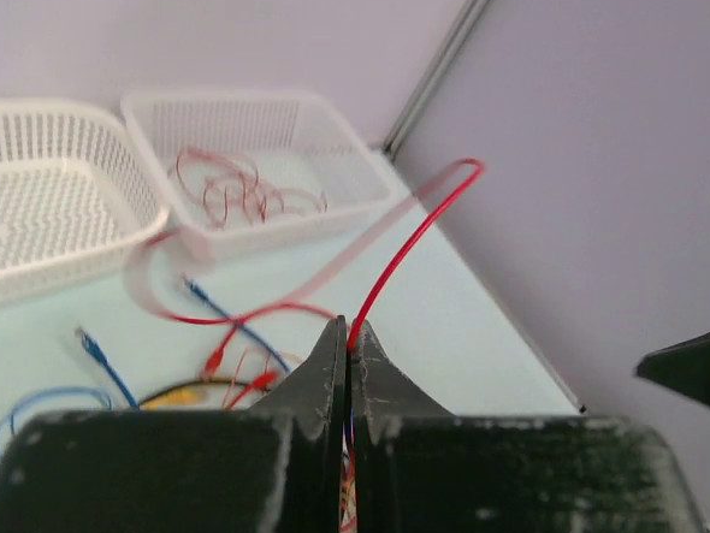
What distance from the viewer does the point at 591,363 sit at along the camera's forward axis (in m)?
0.81

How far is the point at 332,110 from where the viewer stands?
81.1 centimetres

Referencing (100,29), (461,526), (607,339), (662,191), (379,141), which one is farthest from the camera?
(379,141)

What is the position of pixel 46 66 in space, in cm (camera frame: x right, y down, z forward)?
(-36.3, -23.4, 55.0)

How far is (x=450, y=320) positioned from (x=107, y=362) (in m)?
0.50

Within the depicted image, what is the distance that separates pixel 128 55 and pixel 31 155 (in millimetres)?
178

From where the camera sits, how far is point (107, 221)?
1.980 feet

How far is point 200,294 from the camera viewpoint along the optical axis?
1.912ft

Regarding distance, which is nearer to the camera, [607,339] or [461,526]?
[461,526]

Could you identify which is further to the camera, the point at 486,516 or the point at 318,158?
the point at 318,158

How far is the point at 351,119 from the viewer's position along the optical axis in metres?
0.93

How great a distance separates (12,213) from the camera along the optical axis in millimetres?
555

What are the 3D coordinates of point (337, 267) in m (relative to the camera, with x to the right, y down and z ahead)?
(-0.027, 0.002, 0.730)

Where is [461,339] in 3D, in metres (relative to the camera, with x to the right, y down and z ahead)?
(0.170, 0.118, 0.750)

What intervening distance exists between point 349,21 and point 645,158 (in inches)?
19.40

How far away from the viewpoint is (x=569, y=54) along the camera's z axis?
74.3 cm

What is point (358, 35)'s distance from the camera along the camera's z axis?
0.77 meters

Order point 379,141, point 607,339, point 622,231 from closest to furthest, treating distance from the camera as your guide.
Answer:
1. point 622,231
2. point 607,339
3. point 379,141

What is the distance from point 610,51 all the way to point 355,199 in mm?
442

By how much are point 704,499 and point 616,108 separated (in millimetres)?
620

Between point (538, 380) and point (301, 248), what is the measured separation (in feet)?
1.45

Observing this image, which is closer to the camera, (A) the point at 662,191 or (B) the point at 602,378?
(A) the point at 662,191

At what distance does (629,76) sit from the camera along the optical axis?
2.254ft
